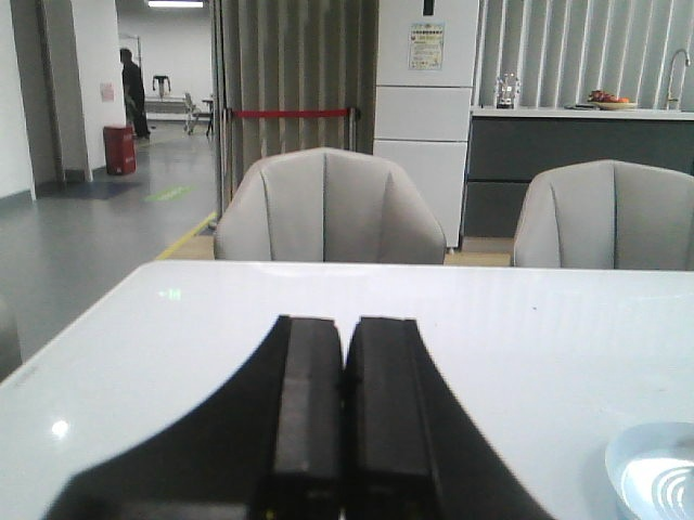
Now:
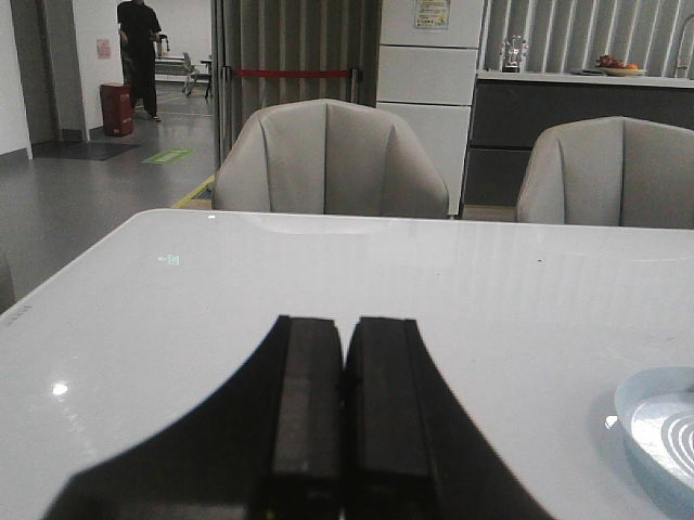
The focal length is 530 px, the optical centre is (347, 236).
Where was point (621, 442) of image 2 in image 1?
[612, 499]
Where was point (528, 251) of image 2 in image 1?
[523, 299]
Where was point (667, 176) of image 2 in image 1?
[658, 217]
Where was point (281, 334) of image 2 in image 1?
on the gripper
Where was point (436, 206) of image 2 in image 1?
[433, 250]
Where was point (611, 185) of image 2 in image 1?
[603, 227]
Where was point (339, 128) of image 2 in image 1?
[338, 176]
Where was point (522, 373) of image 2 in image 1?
[517, 430]
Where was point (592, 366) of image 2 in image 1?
[586, 421]
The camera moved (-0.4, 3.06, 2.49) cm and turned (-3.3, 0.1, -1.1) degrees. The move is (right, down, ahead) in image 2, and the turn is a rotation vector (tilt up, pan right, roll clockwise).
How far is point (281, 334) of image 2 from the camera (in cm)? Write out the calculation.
Match in image 1: it moves with the camera, so can't triangulate
Depth ≈ 10.6 cm
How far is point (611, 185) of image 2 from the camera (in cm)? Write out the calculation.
Match in image 1: (603, 227)
Lens distortion: small
Corrected for the turn = (603, 227) rotated by (3.3, -0.1, 1.1) degrees = (603, 201)
Parallax in y = 201 − 185 = 16 px
Pixels from centre = 201 − 236 = -35 px
Depth = (focal length × move down − pixels from centre × move ahead) / parallax = (530 × 3.06 − (-35) × 2.49) / 16 = (1621.8 − (-87.15)) / 16 = 1708.95 / 16 = 106.8 cm
